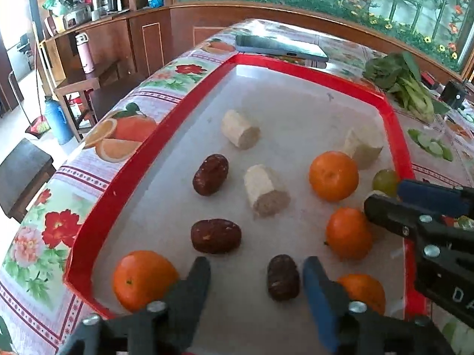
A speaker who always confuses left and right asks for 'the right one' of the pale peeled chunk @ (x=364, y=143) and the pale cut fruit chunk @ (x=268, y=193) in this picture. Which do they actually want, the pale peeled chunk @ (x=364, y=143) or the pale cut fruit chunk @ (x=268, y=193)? the pale cut fruit chunk
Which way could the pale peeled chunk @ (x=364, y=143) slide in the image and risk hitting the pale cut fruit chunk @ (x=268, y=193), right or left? left
